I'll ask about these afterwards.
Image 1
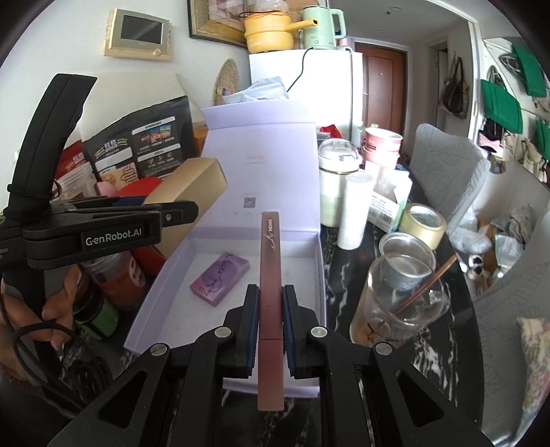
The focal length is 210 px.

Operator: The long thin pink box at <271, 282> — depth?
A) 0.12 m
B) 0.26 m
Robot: A
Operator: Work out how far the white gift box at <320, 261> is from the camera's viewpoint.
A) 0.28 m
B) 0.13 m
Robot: A
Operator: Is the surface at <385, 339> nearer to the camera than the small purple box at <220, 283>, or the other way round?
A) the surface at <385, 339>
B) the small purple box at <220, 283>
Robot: A
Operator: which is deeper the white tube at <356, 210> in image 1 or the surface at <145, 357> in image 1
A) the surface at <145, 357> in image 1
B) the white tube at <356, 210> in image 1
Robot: B
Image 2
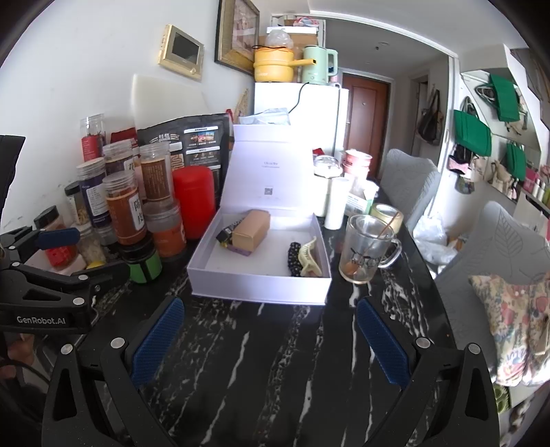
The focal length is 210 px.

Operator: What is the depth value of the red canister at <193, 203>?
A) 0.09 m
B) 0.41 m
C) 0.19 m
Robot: B
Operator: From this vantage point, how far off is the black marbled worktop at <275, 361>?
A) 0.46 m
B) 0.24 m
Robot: B
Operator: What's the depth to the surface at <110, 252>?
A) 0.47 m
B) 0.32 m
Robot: B
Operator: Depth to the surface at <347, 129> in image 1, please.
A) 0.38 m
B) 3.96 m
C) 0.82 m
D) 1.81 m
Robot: C
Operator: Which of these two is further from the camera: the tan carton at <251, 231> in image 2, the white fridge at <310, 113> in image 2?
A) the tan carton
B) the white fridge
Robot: B
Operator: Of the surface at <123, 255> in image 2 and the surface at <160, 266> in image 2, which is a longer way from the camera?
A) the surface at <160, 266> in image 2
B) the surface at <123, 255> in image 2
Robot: A
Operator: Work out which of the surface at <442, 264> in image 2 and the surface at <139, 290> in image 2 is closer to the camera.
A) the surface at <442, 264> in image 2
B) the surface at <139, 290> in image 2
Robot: B
